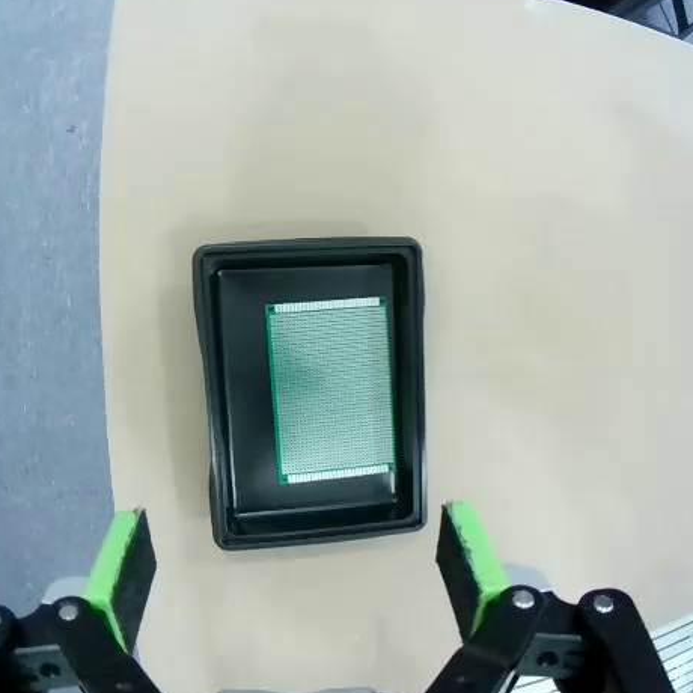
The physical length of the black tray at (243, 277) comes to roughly 7in.
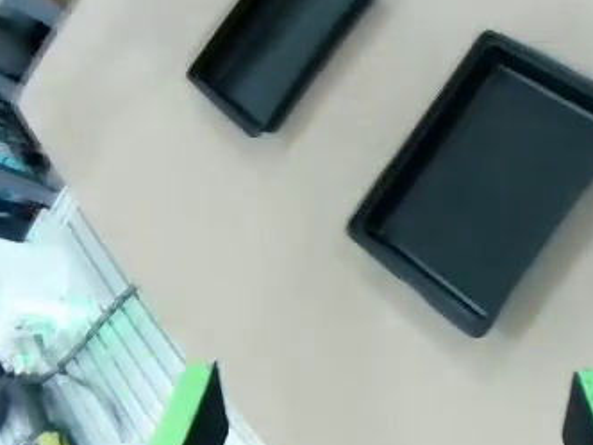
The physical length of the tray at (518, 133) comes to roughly 7in.
